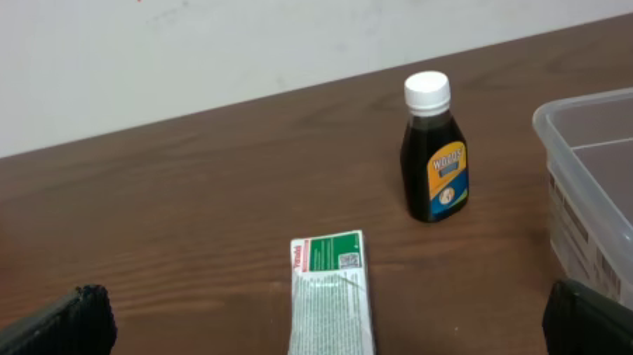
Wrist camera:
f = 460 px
Query: After a top-bottom mirror of this image, would the small dark bottle @ x=434, y=145 sit in the right or left half? Format: JSON
Result: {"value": "right"}
Query: To find the small dark bottle @ x=434, y=145 in a copy of this photo rotated 180 degrees, should you look on the right or left? Format: JSON
Result: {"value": "left"}
